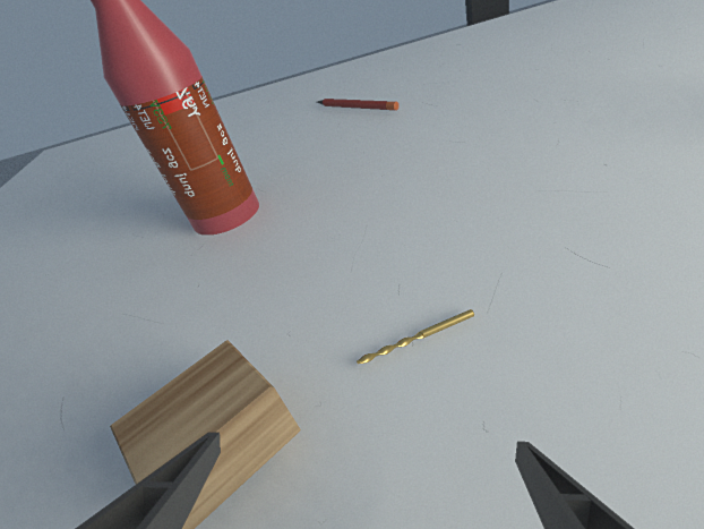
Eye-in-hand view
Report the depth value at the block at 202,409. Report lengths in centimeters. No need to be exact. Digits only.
16

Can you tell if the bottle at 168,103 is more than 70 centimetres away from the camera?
No

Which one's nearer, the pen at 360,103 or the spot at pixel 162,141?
spot at pixel 162,141

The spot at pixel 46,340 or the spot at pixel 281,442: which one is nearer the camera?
spot at pixel 281,442

